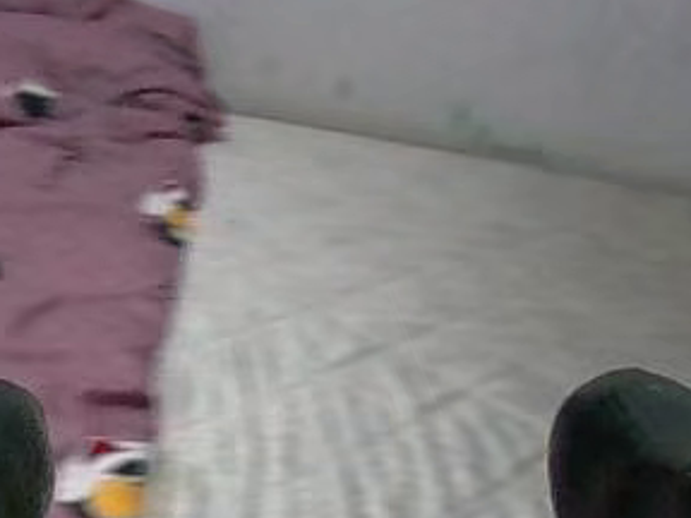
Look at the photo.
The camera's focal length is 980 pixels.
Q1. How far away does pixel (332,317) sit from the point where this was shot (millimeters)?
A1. It's 959 mm away.

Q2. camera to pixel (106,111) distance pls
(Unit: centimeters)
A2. Estimated at 121.6 cm.

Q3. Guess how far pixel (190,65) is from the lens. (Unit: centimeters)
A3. I'd estimate 138.2 cm.

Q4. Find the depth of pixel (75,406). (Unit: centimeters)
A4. Close to 69.3 cm.

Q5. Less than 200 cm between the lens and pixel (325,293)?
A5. Yep.

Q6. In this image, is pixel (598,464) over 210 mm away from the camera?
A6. Nope.

